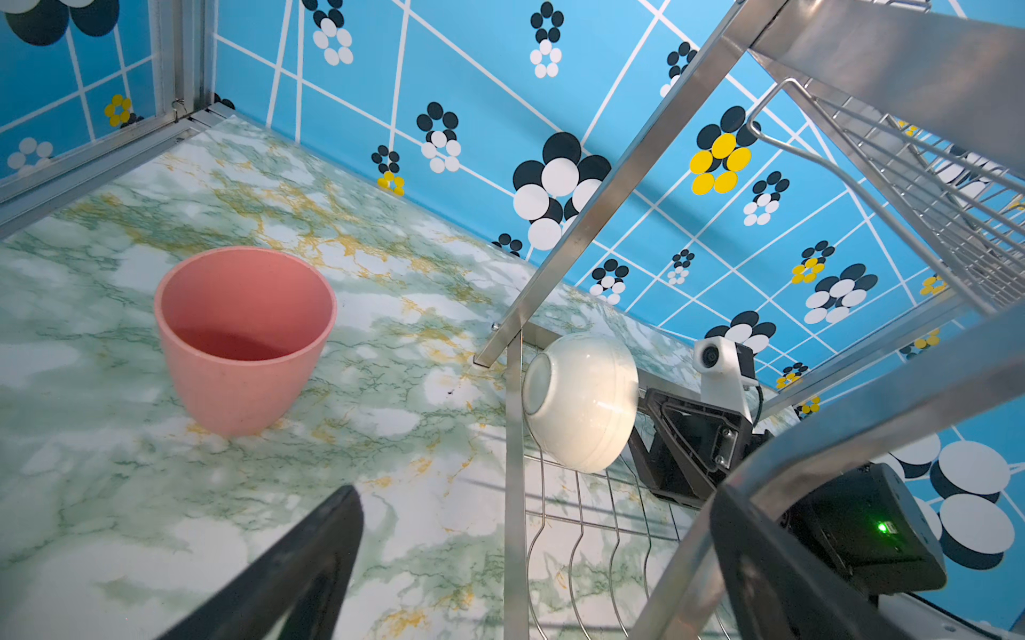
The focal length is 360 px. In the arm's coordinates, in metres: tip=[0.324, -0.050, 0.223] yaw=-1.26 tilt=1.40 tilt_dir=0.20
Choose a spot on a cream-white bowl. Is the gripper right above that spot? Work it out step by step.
Cream-white bowl: at (582, 376)
Where the gripper would land: below the picture
Offset right in the picture ~ 0.111 m
Offset up in the picture ~ 0.158 m
Picture right, in the arm's axes = (cos(yaw), sin(yaw)) = (cos(-1.26), sin(-1.26)) = (0.306, -0.952)
Picture up, in the arm's axes = (-sin(yaw), cos(yaw)) = (0.952, 0.306)
Move = offset right * picture right + offset up * picture up = 0.111 * (0.306, -0.952) + 0.158 * (0.952, 0.306) = (0.184, -0.057) m
Goal = tip + move = (0.324, -0.050) + (0.184, -0.057) = (0.508, -0.107) m
Length of the move = sqrt(0.184**2 + (-0.057)**2) = 0.193 m
Lined up (within 0.02 m)? 0.193 >= 0.02, so no
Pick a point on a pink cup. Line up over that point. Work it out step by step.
Pink cup: at (243, 305)
Where the gripper would land: below the picture
Offset right in the picture ~ -0.133 m
Offset up in the picture ~ 0.141 m
Picture right, in the arm's axes = (cos(yaw), sin(yaw)) = (cos(-1.26), sin(-1.26)) = (0.306, -0.952)
Picture up, in the arm's axes = (-sin(yaw), cos(yaw)) = (0.952, 0.306)
Move = offset right * picture right + offset up * picture up = -0.133 * (0.306, -0.952) + 0.141 * (0.952, 0.306) = (0.094, 0.170) m
Goal = tip + move = (0.324, -0.050) + (0.094, 0.170) = (0.418, 0.120) m
Length of the move = sqrt(0.094**2 + 0.170**2) = 0.194 m
Already lined up (within 0.02 m)? 0.194 >= 0.02, so no
